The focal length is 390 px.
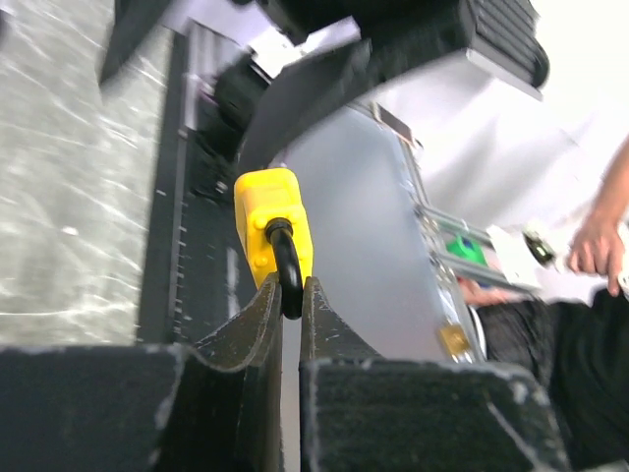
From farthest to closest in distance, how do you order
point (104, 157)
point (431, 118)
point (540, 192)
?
point (540, 192) → point (431, 118) → point (104, 157)

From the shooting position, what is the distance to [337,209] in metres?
0.669

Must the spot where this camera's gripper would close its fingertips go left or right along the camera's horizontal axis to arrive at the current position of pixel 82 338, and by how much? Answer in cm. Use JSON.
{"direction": "left", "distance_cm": 20.3}

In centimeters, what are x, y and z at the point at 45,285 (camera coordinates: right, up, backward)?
(-24.4, -4.3, -34.8)

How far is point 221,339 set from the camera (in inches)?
3.29

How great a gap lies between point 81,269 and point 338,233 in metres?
0.381

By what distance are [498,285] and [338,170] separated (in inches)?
19.01

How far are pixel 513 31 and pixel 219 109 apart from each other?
0.623 metres

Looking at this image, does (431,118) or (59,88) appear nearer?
(59,88)

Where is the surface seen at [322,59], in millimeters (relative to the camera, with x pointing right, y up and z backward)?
(4, 80, -171)

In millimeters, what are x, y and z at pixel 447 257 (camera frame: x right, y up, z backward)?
(274, -38, -784)

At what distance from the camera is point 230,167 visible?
550mm

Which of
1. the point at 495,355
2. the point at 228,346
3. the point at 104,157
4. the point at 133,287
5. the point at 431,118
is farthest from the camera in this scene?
the point at 431,118

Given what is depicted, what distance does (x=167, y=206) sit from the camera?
1.541ft

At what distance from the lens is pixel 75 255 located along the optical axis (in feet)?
1.235

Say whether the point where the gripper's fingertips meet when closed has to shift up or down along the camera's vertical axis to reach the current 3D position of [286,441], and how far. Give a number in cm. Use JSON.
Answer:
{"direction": "down", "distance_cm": 1.7}

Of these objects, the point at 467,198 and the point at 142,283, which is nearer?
the point at 142,283

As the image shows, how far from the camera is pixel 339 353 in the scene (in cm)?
7.6

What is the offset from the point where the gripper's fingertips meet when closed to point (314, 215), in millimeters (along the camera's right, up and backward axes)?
(9, 54, -474)

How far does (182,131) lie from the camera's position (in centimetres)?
54.5

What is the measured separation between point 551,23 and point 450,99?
0.901 ft

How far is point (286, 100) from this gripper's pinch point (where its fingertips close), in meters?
0.086

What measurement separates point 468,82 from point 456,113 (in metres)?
0.104

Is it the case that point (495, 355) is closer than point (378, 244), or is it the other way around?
point (378, 244)

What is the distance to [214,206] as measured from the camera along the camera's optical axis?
1.670ft

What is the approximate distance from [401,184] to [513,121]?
1.865 feet

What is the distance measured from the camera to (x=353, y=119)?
881 mm
